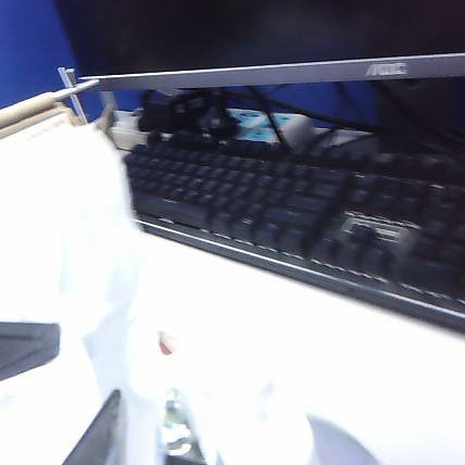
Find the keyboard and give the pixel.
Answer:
x=313, y=226
